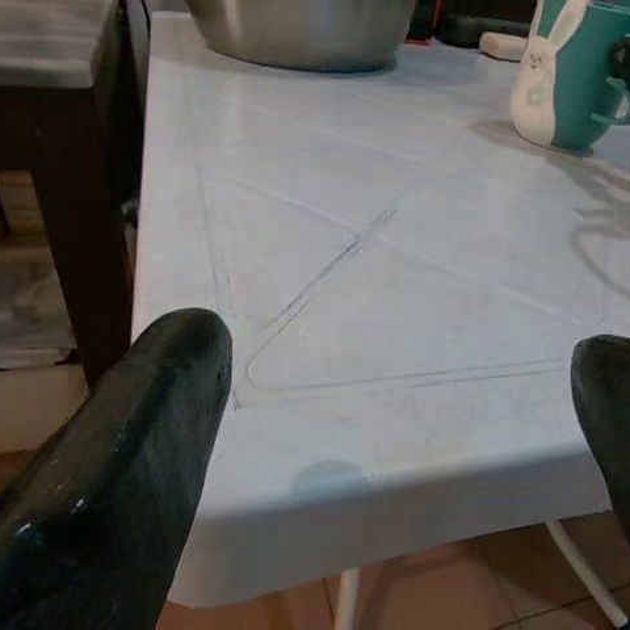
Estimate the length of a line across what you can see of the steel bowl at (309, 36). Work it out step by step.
Physical size ≈ 19.9 cm
Edges: (202, 36), (404, 36)
Apparent size = 404 - 202 = 202 px
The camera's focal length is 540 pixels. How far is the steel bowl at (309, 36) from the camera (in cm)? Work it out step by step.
Distance from the camera = focal length · physical size / apparent size = 540 · 19.9 / 202 = 53.2 cm
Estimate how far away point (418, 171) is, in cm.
32.0
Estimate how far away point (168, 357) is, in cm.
7.9
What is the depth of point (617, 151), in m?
0.410
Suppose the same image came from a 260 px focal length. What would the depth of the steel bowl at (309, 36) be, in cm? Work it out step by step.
Distance from the camera = focal length · physical size / apparent size = 260 · 19.9 / 202 = 25.6 cm
